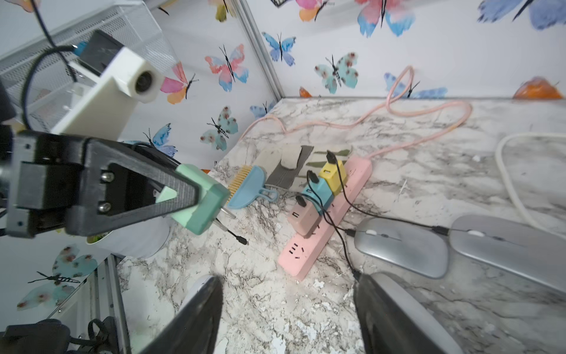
How wide is the silver mouse at (x=399, y=242), so I know how far to open the claw?

5.5 cm.

nearer the camera? the green adapter at (x=197, y=216) or the blue dustpan at (x=250, y=189)

The green adapter.

Compare the pink power strip at (x=301, y=251) with the silver mouse at (x=399, y=242): which one is closer to the camera?

The silver mouse.

